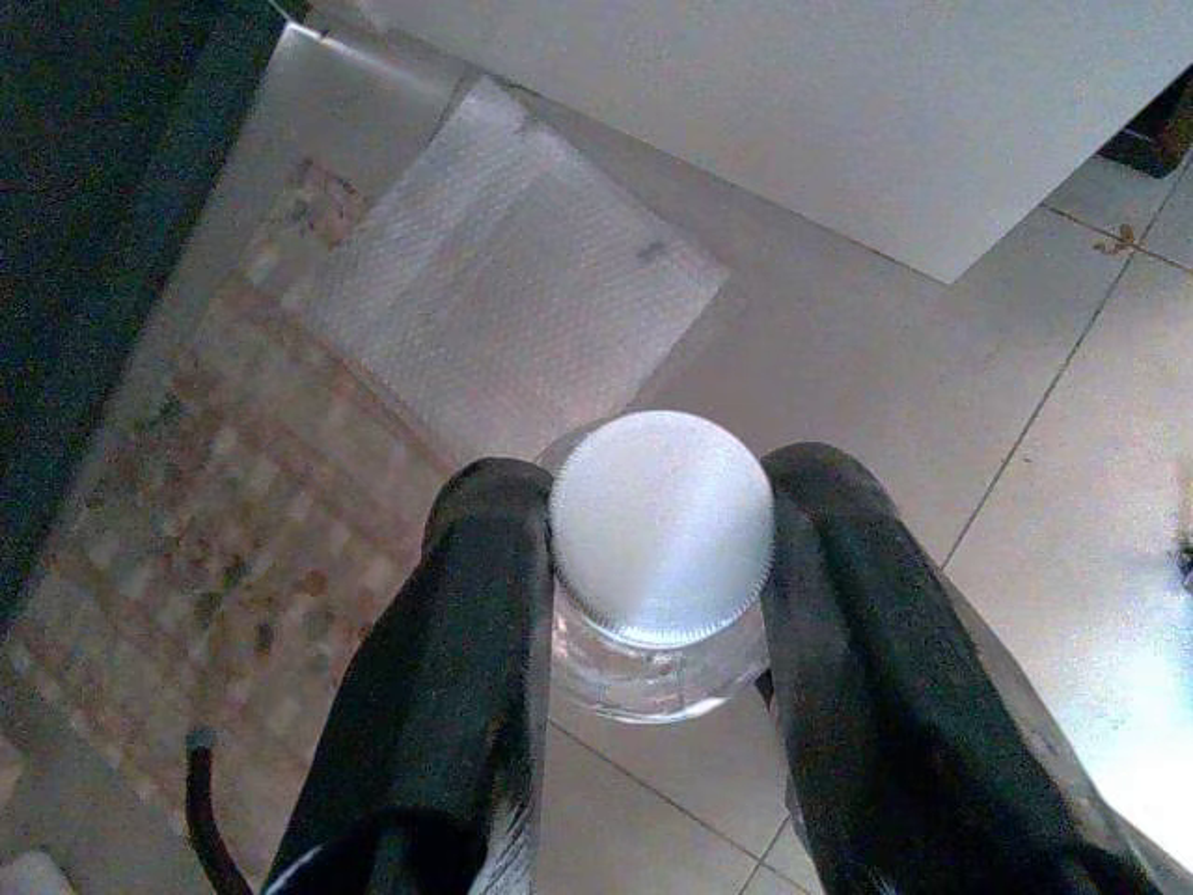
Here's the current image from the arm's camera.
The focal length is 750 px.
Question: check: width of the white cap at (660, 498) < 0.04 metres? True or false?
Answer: true

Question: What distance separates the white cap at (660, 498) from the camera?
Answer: around 9 centimetres

